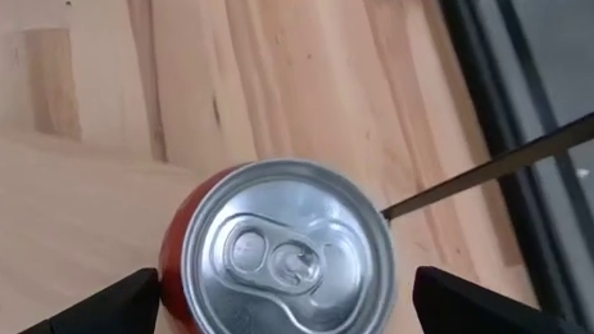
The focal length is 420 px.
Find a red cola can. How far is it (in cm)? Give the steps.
Position in the image: (276, 265)
Opposite edges: (163, 285), (392, 267)
Size in the image = √((392 − 163)² + (285 − 267)²) = 230 px
Actual size ≈ 5.9 cm
Distance = focal length × actual size / size in the image = 420 × 5.9 / 230 = 10.8 cm
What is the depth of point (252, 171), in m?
0.109
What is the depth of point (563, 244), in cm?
29.1
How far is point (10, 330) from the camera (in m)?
0.204
